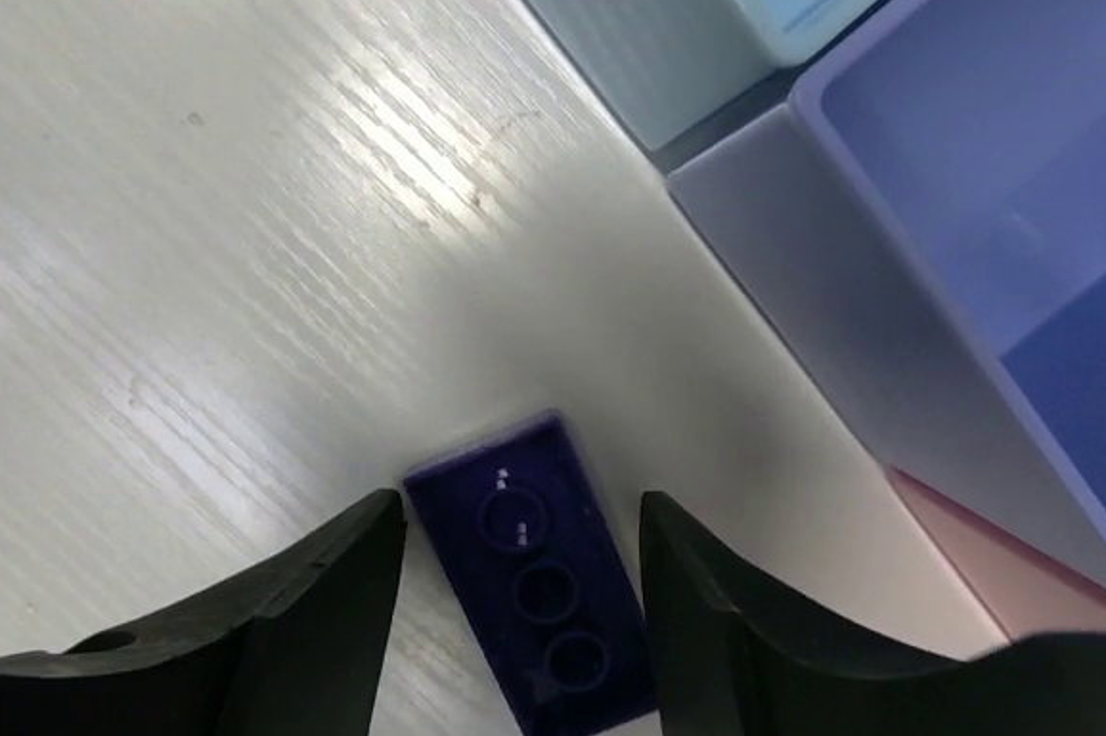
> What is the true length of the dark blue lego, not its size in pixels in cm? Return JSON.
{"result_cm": 6.4}
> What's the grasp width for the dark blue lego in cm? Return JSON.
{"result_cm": 3.2}
